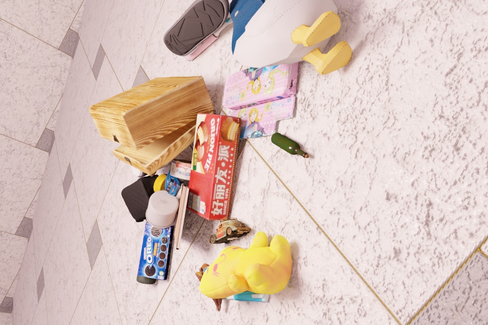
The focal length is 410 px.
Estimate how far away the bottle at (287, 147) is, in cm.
79.4
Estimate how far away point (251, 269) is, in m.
0.755
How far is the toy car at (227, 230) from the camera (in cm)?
90.2
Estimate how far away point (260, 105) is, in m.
0.888
